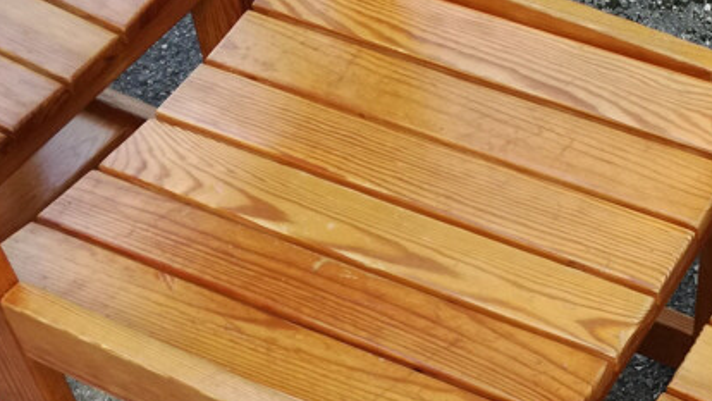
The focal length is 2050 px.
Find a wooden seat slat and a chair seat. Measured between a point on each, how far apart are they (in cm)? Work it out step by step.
Wooden seat slat: at (332, 298), depth ~ 134.9 cm
Chair seat: at (384, 238), depth ~ 137.8 cm
Gap across the image ~ 5.2 cm
Depth gap = 137.8 - 134.9 = 2.9 cm
Total distance = sqrt(gap across the image**2 + depth gap**2) = sqrt(5.2**2 + 2.9**2) = 6.0 cm
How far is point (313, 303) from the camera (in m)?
1.35
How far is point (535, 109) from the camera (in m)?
1.44
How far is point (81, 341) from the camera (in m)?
1.33
